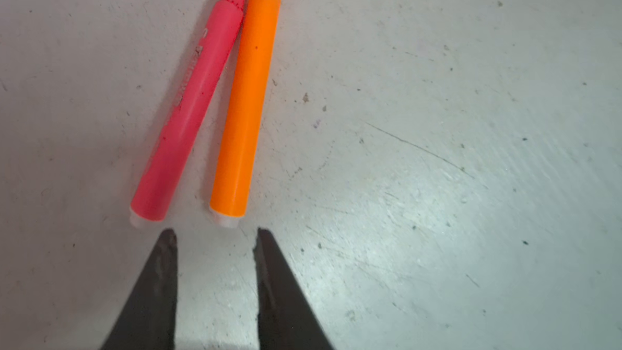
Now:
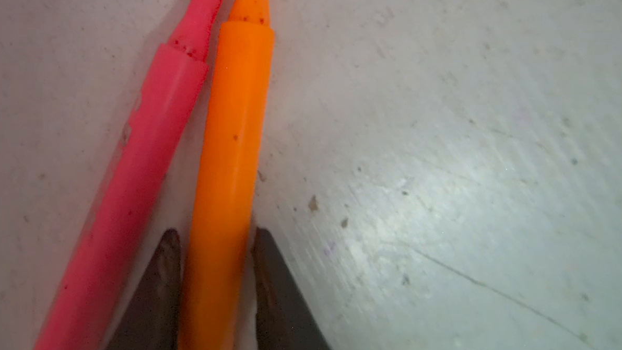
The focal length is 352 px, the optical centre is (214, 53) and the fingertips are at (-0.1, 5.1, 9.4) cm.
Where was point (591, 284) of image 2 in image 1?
[465, 138]
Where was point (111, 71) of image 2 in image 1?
[182, 22]
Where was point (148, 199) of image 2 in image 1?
[208, 94]
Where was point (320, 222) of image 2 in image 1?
[310, 108]
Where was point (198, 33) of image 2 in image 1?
out of view
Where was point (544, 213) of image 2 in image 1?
[437, 99]
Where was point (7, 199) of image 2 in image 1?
[115, 101]
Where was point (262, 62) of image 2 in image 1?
[276, 10]
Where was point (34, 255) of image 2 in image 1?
[133, 136]
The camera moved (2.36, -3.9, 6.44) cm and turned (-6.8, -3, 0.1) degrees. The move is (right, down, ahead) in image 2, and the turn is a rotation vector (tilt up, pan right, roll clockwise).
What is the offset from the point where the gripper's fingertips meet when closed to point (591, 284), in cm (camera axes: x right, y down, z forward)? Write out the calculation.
Match in image 1: (465, 138)
Lens distortion: small
Corrected for the turn = (465, 138) rotated by (6.8, 3, -0.1) degrees = (488, 97)
Disparity in y = 97 - 284 = -187 px
Pixels from centre = 97 - 53 = 44 px
Depth = (focal length * move down - pixels from centre * move ahead) / disparity = (352 * (-3.9) - 44 * 6.44) / (-187) = (-1372.8 - 283.36) / (-187) = -1656.16 / (-187) = 8.9 cm
Right of the camera ≈ 9.6 cm
Down from the camera ≈ 5.4 cm
From the fingertips = (right, down, depth) - fingertips = (9.6, 5.4, 8.9) - (-0.1, 5.1, 9.4) = (9.7, 0.3, -0.5) cm
Would the fingertips close on that exact spot? no
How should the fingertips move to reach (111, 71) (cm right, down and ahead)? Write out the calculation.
Match in image 1: (182, 22)
Lens distortion: small
Corrected for the turn = (182, 22) rotated by (6.8, 3, -0.1) degrees = (200, -21)
Disparity in y = -21 - 71 = -92 px
Pixels from centre = -21 - 53 = -74 px
Depth = (focal length * move down - pixels from centre * move ahead) / disparity = (352 * (-3.9) - (-74) * 6.44) / (-92) = (-1372.8 - (-476.56)) / (-92) = -896.24 / (-92) = 9.7 cm
Right of the camera = (x - centre x) * depth / focal length = (111 - 214) * 9.7 / 352 = -2.8 cm
Down from the camera = (y - centre y) * depth / focal length = (71 - 53) * 9.7 / 352 = 0.5 cm
From the fingertips = (right, down, depth) - fingertips = (-2.8, 0.5, 9.7) - (-0.1, 5.1, 9.4) = (-2.7, -4.6, 0.3) cm
Would the fingertips close on that exact spot? no
